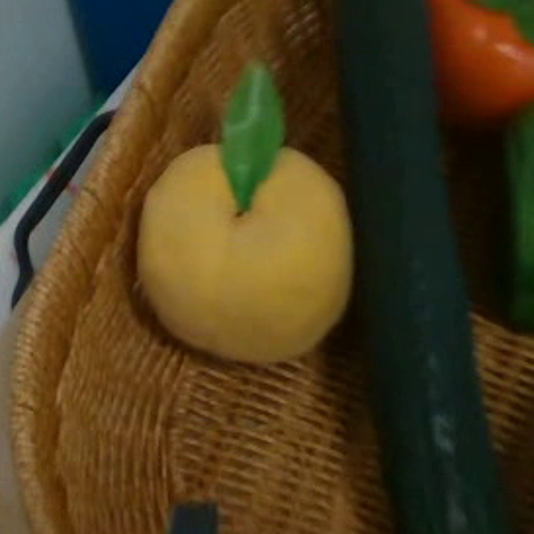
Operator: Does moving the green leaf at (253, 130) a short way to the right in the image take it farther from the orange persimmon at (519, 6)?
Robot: no
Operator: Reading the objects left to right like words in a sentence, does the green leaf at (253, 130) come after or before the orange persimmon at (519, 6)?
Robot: before
